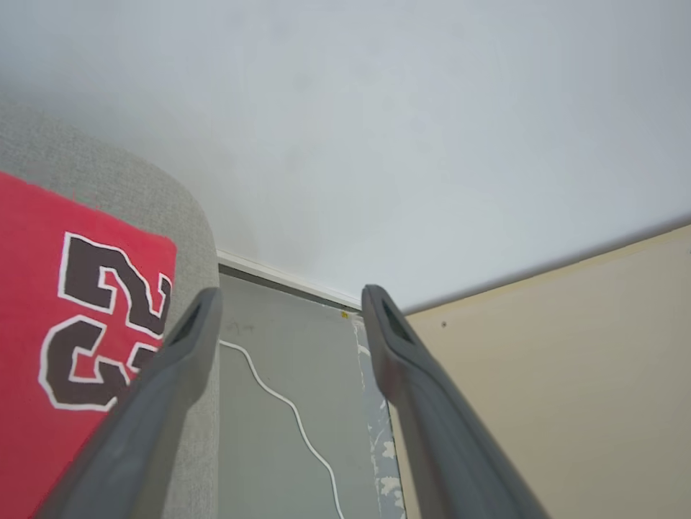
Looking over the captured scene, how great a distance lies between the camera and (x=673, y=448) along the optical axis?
601 millimetres

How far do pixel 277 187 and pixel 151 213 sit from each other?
22.9cm

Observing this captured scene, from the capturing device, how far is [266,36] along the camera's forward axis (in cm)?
33.3

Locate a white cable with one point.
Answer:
(301, 430)

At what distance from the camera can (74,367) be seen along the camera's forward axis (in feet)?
0.464

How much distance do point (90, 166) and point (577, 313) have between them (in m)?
0.847

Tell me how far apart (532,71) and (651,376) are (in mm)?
583

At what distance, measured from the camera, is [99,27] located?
295 millimetres

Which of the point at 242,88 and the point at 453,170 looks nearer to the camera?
the point at 242,88

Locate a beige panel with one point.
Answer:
[598, 375]

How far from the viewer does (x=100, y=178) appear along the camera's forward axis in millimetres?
258

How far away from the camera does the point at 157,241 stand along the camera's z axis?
0.217 metres

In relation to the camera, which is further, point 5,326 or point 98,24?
point 98,24

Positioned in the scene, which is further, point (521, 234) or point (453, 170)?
point (521, 234)

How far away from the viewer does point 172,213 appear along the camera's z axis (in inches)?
11.98

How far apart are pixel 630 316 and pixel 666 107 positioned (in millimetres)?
387

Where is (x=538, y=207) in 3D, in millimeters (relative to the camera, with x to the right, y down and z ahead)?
(312, -84, 617)

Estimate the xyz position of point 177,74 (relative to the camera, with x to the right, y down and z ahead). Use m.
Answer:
(-0.167, -0.184, 0.343)

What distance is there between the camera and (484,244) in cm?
69.4
